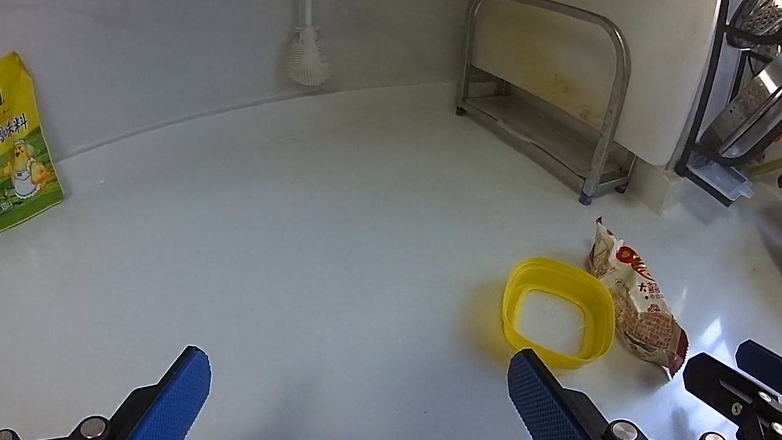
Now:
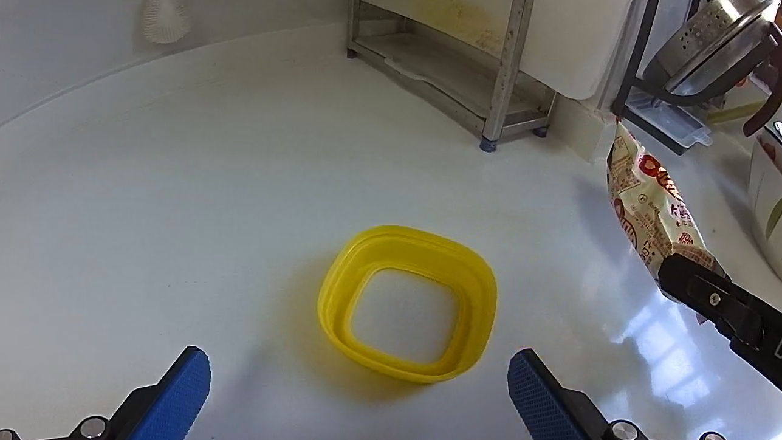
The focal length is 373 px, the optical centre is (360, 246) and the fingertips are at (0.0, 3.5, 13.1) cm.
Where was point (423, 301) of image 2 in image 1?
[561, 314]
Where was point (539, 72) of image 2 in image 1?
[626, 141]
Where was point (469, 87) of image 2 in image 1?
[567, 149]
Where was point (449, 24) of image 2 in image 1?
[555, 96]
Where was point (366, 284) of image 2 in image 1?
[522, 300]
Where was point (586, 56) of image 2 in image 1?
[665, 132]
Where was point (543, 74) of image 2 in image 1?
[628, 143]
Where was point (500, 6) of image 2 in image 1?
[600, 87]
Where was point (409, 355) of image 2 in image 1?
[557, 351]
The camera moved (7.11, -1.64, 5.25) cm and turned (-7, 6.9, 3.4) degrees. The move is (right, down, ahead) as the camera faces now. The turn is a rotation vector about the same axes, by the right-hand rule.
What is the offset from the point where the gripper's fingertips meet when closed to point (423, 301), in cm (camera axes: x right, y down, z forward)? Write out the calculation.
In image 1: (561, 314)
Lens distortion: too large to triangulate
Depth ~ 17.1 cm
Right of the camera = (x - centre x) * depth / focal length = (423 - 360) * 17.1 / 373 = 2.9 cm
Down from the camera = (y - centre y) * depth / focal length = (301 - 246) * 17.1 / 373 = 2.5 cm
Offset = (right, down, depth) - fingertips = (2.9, 2.5, 17.1) - (0.0, 3.5, 13.1) = (2.9, -1.0, 4.0) cm
Would the fingertips close on that exact spot? no
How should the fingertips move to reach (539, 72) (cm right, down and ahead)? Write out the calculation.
In image 1: (626, 141)
Lens distortion: too large to triangulate
Depth ~ 19.9 cm
Right of the camera ~ 11.4 cm
Down from the camera ~ -11.1 cm
Offset = (right, down, depth) - fingertips = (11.4, -11.1, 19.9) - (0.0, 3.5, 13.1) = (11.4, -14.6, 6.8) cm
Would the fingertips close on that exact spot? no
